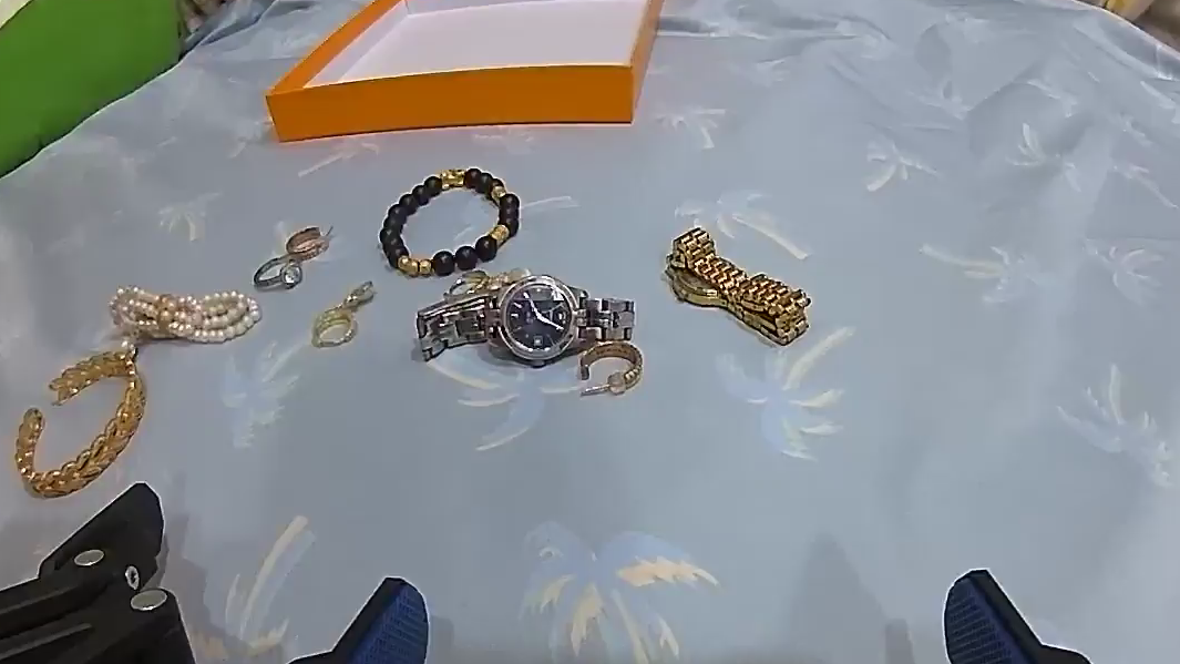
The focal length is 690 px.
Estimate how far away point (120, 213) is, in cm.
26.9
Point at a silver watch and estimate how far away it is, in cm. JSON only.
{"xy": [532, 318], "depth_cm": 19.3}
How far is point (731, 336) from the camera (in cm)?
20.7
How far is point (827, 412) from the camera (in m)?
0.185
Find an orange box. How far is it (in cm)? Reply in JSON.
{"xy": [551, 42], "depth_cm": 39.1}
